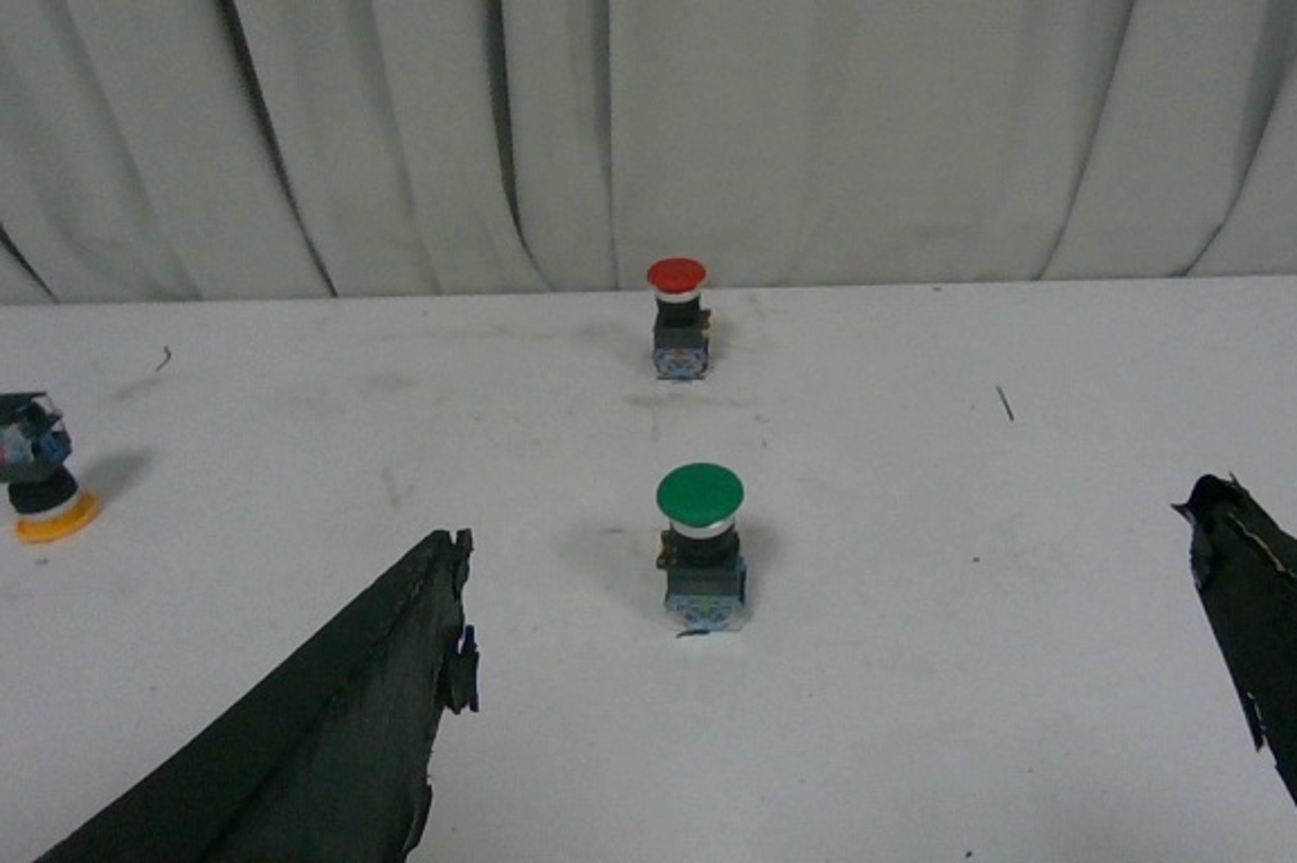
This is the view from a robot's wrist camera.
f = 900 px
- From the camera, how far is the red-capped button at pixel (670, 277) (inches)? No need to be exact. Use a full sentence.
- Measured from the camera, the red-capped button at pixel (670, 277) is 22 inches away.
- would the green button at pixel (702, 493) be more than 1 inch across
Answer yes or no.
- yes
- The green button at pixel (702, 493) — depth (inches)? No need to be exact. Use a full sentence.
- The green button at pixel (702, 493) sits 15 inches from the camera.
